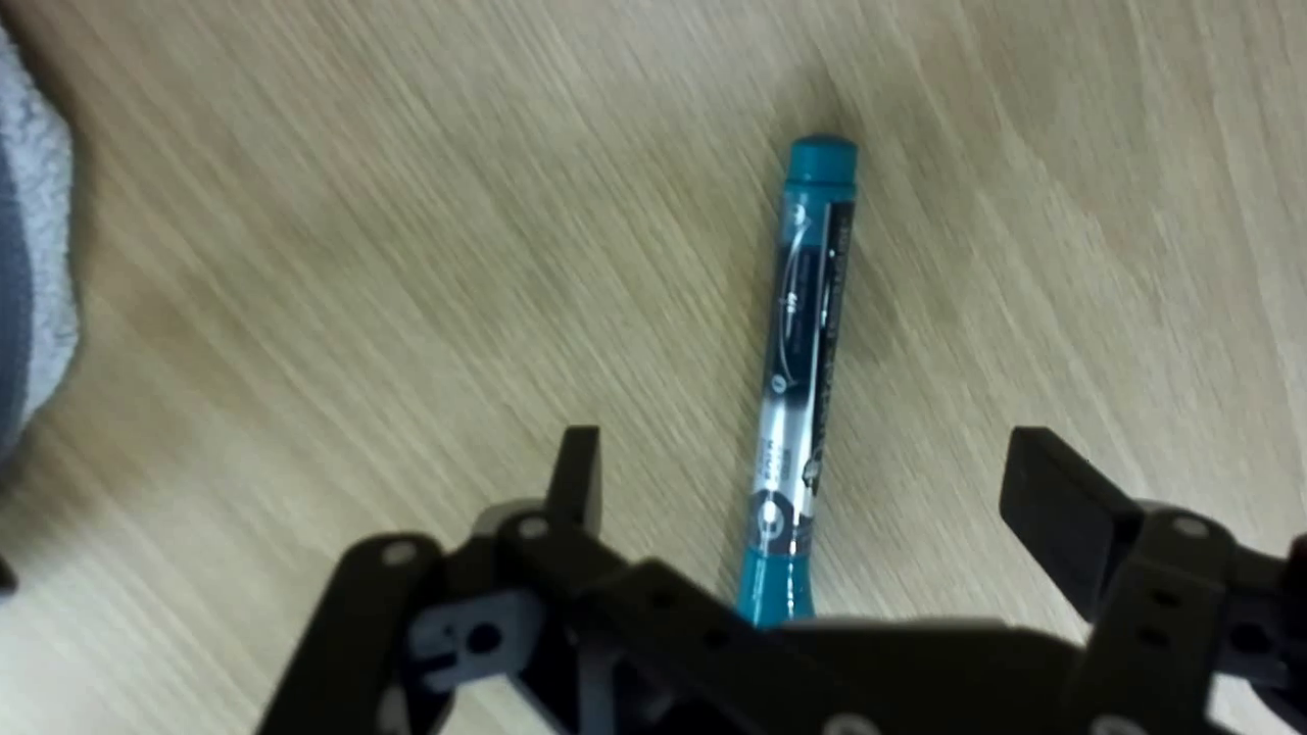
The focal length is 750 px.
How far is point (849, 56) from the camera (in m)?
0.158
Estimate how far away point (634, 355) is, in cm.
18.0
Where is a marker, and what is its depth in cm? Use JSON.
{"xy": [773, 600], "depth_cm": 19.3}
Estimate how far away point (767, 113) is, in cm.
16.2
